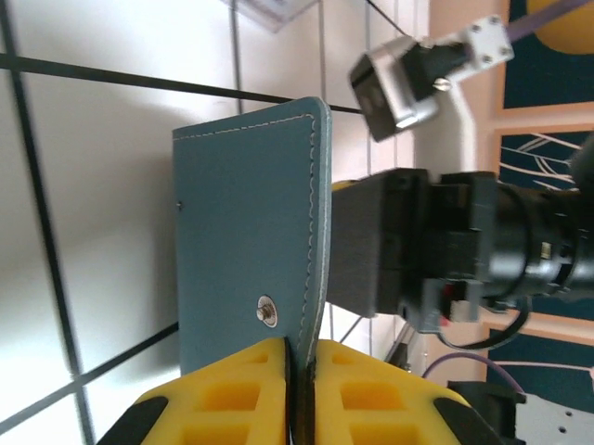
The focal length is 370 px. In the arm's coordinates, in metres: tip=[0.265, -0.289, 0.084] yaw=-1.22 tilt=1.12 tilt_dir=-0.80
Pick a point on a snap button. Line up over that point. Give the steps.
Snap button: pixel (267, 312)
Where the gripper would land: (111, 312)
Error right in the picture ≈ 0.001 m
Error up in the picture ≈ 0.010 m
Picture right, in the arm's axes = (cos(yaw), sin(yaw)) = (cos(-1.22), sin(-1.22)) = (0.344, -0.939)
Picture up, in the arm's axes = (-sin(yaw), cos(yaw)) = (0.939, 0.344)
Move = error right × picture right + error up × picture up = 0.001 × (0.344, -0.939) + 0.010 × (0.939, 0.344) = (0.010, 0.003) m
New position = tip + move = (0.265, -0.289) + (0.010, 0.003) = (0.275, -0.286) m
Distance to move = √(0.010² + 0.003²) = 0.010 m
Lined up already (within 0.02 m)? 0.010 < 0.02, so yes
